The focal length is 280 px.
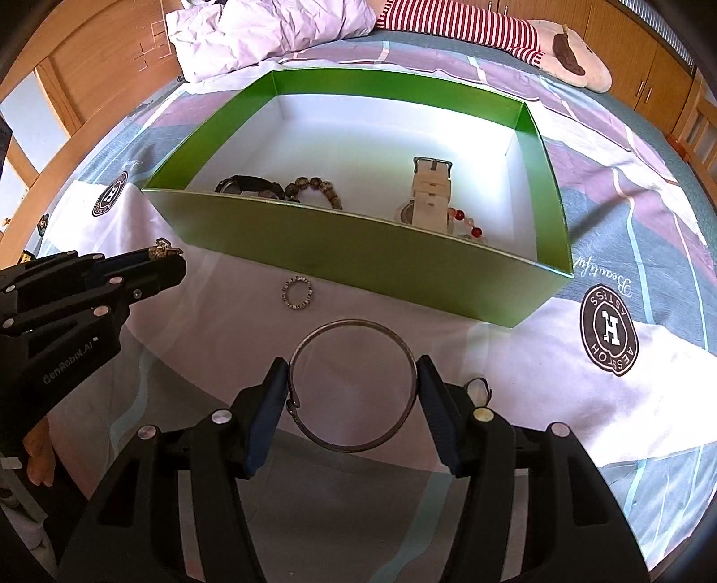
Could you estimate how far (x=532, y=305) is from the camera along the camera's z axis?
0.432ft

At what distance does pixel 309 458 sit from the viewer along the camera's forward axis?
138mm

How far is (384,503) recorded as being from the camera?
4.87 inches

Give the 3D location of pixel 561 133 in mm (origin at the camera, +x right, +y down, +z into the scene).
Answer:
(323, -248, 283)

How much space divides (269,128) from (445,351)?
0.300 metres

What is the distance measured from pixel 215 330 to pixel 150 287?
73 mm

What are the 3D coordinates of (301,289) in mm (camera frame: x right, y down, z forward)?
(-35, -2, 185)

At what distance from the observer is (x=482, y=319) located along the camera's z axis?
0.547 feet

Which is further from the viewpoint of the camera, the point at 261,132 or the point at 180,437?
the point at 261,132

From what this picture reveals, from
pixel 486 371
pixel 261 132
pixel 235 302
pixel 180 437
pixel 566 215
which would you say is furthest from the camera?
pixel 261 132

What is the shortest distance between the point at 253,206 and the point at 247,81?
0.479 m

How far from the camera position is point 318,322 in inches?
6.90

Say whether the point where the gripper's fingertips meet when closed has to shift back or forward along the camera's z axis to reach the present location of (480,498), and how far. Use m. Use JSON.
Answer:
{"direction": "back", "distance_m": 0.086}

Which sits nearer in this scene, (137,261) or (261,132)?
(137,261)

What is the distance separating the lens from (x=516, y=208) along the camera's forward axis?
19.7cm

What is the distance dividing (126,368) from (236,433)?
0.590 feet

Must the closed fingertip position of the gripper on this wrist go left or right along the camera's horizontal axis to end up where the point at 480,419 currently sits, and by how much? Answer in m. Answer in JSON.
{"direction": "right", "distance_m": 0.037}

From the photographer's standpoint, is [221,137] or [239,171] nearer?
[221,137]

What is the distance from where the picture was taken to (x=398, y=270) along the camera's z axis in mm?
147

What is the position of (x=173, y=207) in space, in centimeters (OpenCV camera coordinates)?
(-12.8, -6.0, 15.9)

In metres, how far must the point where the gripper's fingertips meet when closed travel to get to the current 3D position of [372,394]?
0.035

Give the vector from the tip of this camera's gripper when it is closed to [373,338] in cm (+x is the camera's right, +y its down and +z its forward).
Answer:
(1.1, -0.8, 3.9)

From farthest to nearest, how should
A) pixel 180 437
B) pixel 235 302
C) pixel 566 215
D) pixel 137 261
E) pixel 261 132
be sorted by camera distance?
pixel 261 132 → pixel 566 215 → pixel 235 302 → pixel 137 261 → pixel 180 437

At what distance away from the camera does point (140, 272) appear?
4.12 inches

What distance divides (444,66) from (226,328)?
585 mm

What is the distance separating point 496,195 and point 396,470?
0.234 m

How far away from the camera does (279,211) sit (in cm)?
13.1
